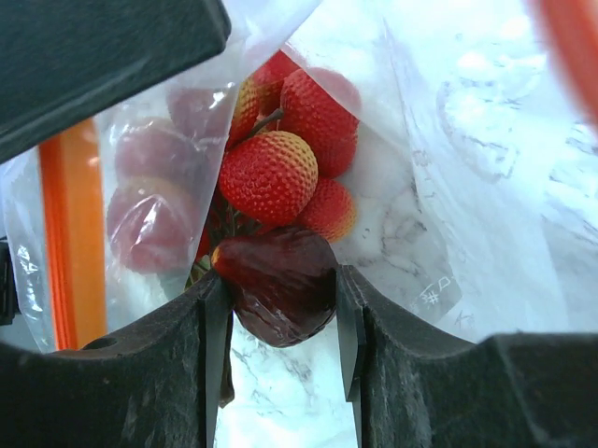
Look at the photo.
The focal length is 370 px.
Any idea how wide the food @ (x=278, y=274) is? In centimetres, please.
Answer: Looks like 4.2 centimetres.
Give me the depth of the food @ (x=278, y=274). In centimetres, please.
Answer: That's 13.2 centimetres.
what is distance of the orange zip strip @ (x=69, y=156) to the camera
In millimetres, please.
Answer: 75 millimetres, roughly.
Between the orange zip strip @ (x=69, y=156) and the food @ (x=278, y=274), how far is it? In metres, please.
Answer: Somewhere around 0.077 metres.
